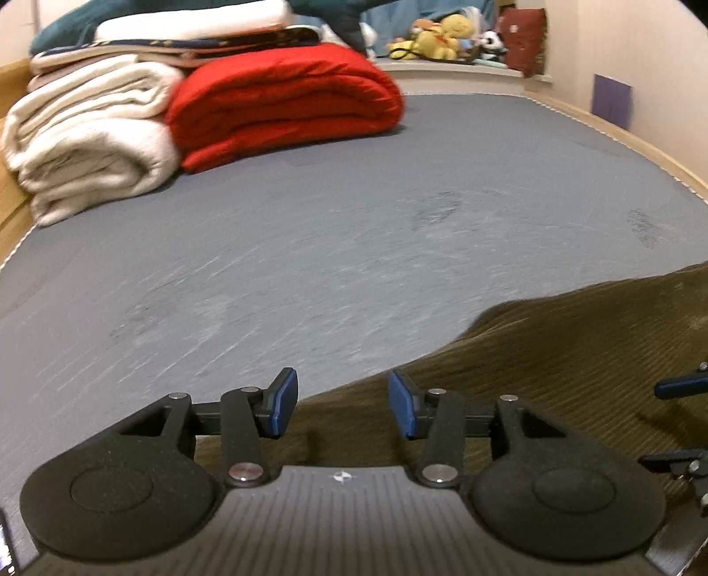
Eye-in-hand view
Query: Say which is more distant from the camera: pixel (220, 366) or pixel (212, 136).
Result: pixel (212, 136)
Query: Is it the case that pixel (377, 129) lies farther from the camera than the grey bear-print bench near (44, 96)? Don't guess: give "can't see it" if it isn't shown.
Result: can't see it
Query: Is the folded red blanket near (283, 102) more than 100 centimetres from where the picture was taken? Don't guess: give "can't see it" if it isn't shown.
Result: no
Query: What is the depth value of pixel (218, 267) (centimetres)? Round it. Don't use digits.
Result: forty-four centimetres
